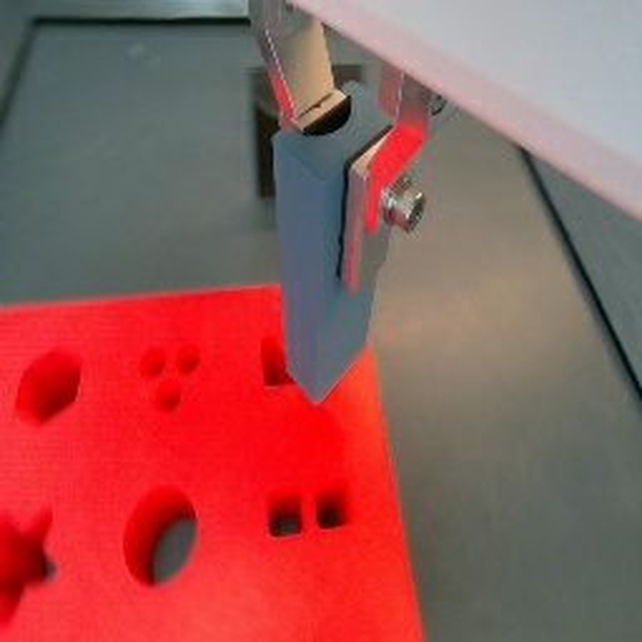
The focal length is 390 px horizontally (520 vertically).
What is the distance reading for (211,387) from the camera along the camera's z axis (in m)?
0.229

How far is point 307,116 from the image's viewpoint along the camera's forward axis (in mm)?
121

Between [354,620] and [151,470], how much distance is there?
11.7cm

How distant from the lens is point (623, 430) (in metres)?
0.292

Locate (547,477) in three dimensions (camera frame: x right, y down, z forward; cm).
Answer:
(16.4, 8.1, 27.3)

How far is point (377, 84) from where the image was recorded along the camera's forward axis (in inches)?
17.89

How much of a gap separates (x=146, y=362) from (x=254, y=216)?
0.511 ft

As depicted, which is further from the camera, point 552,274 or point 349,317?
point 552,274

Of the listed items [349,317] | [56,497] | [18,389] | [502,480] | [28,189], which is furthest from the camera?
[28,189]

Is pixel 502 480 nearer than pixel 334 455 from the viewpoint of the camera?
No

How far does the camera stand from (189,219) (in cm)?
34.8

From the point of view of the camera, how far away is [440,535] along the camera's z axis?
252mm

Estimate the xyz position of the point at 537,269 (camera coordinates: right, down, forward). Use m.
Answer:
(0.203, -0.037, 0.353)

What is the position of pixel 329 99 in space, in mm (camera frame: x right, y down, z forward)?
(5, -54, 125)

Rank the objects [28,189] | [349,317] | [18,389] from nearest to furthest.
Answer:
1. [349,317]
2. [18,389]
3. [28,189]

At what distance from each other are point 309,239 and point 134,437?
0.476ft

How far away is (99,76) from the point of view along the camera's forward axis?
1.394ft

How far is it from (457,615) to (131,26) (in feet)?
1.834

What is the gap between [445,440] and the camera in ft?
0.915

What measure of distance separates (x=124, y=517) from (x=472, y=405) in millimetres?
236

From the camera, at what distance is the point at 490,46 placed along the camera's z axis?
0.061m

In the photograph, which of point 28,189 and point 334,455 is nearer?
point 334,455
